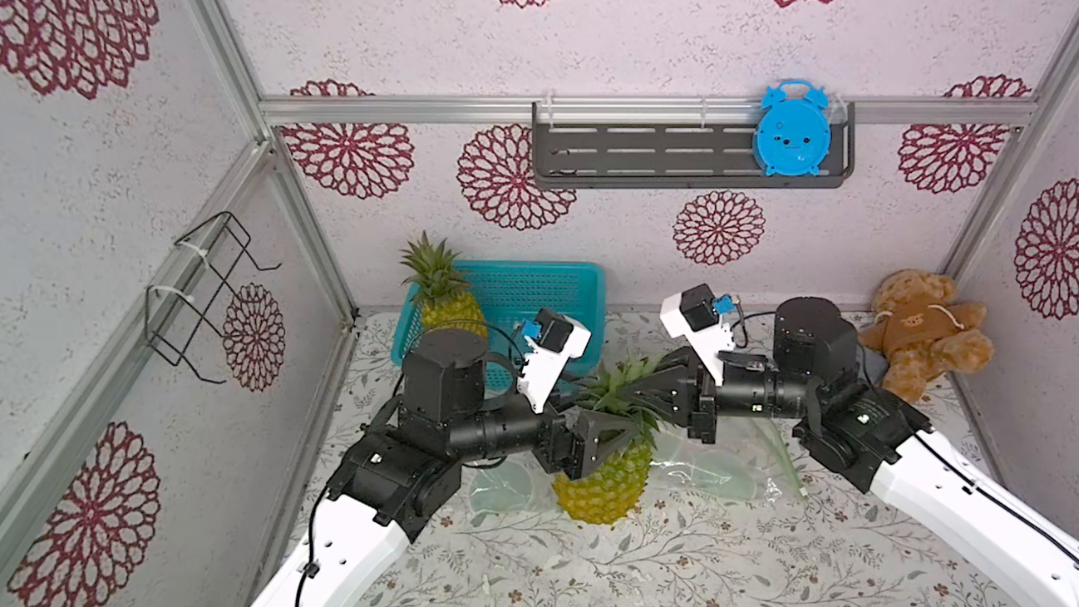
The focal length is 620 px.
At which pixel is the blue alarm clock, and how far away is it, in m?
(794, 132), 0.902 m
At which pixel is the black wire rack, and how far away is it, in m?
(169, 315), 0.734 m
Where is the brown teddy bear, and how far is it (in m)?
(929, 335), 1.075 m
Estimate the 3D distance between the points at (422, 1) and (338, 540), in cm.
74.0
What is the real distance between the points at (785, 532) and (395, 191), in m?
0.858
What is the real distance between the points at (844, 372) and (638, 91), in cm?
60.7
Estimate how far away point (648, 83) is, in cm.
94.0
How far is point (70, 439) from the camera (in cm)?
60.3
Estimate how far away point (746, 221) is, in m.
1.138
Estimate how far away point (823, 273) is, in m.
1.237
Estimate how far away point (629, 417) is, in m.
0.624
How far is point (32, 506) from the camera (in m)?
0.557
